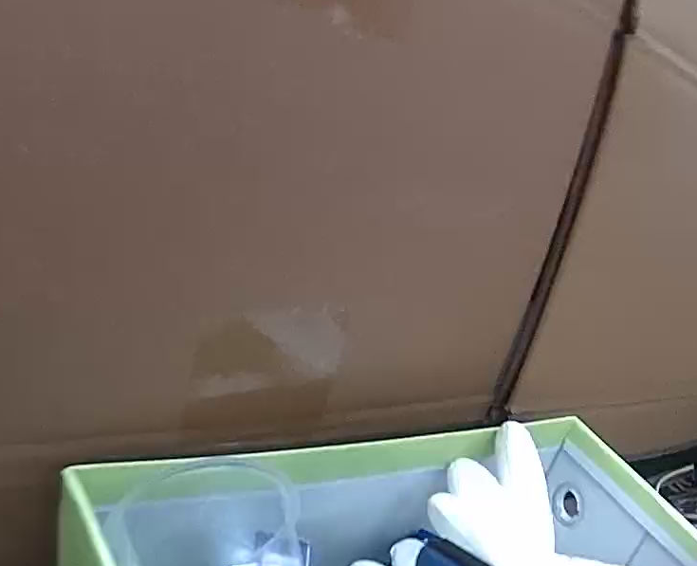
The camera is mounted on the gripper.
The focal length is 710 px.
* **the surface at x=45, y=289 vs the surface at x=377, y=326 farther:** The surface at x=377, y=326.
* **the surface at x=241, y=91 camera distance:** 22.4 centimeters.
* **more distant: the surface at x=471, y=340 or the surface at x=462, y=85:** The surface at x=471, y=340.
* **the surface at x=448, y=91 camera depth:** 27.4 centimeters.
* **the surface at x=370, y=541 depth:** 32.5 centimeters.
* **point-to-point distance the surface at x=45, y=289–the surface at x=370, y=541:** 20.0 centimeters.
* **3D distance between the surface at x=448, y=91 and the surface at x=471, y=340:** 12.9 centimeters.
